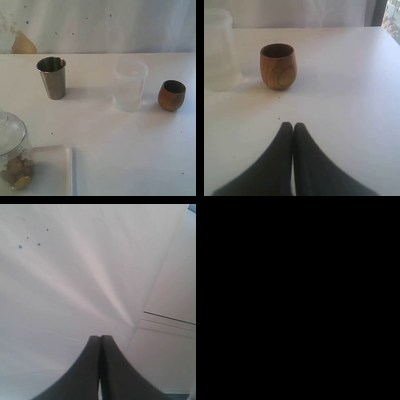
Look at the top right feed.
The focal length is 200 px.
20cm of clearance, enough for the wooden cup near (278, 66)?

Yes

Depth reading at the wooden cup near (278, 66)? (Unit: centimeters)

41.2cm

